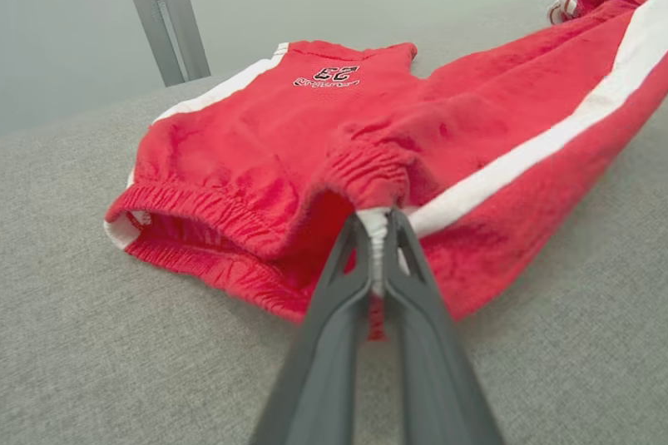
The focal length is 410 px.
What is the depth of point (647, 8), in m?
0.25
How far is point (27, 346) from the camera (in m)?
0.18
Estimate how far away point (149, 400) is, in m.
0.16
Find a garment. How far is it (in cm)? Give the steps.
Location: (244, 176)
Opposite edges: (110, 235), (643, 123)
Size in pixels = √((643 - 110)² + (235 - 123)²) = 545 px
True size ≈ 27.1 cm
Depth = focal length · true size / size in pixels = 410 · 27.1 / 545 = 20.4 cm
